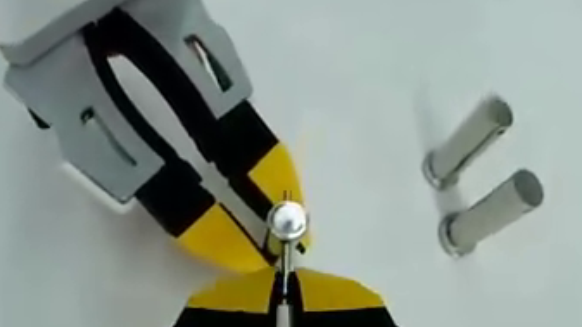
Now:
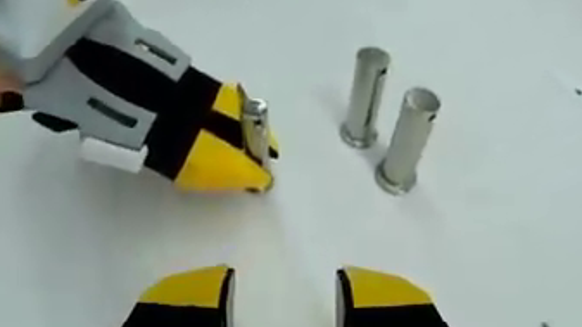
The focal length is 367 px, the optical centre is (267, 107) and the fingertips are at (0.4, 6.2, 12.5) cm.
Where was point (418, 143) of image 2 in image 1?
[500, 221]
